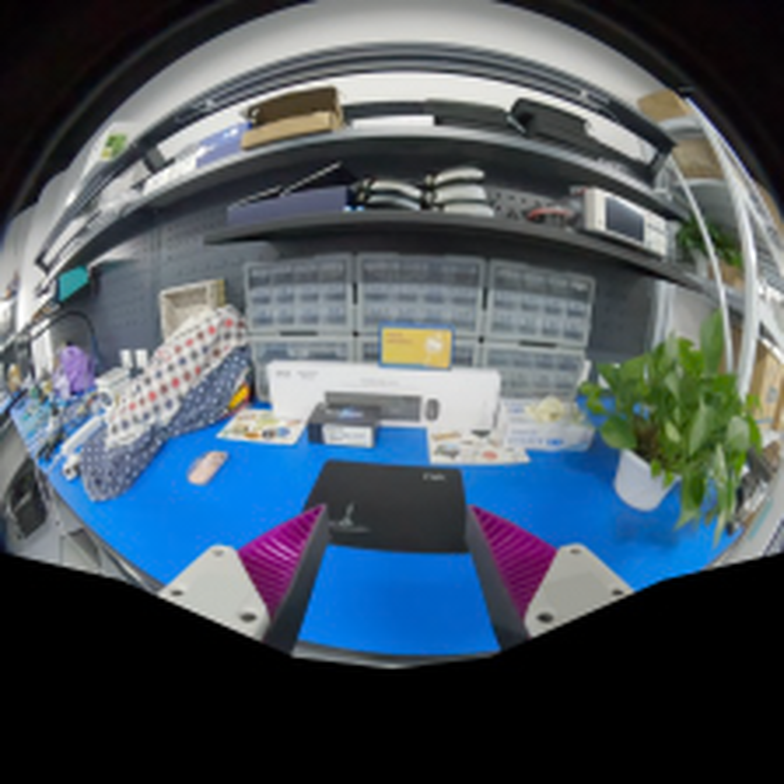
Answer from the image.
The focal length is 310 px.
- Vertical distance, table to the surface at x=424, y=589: 0.000 metres
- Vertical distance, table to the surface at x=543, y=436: 0.036 metres
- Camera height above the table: 0.360 metres
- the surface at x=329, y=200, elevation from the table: 0.503 metres
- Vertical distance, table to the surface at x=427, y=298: 0.290 metres
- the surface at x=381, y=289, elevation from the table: 0.308 metres
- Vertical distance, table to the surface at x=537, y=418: 0.071 metres
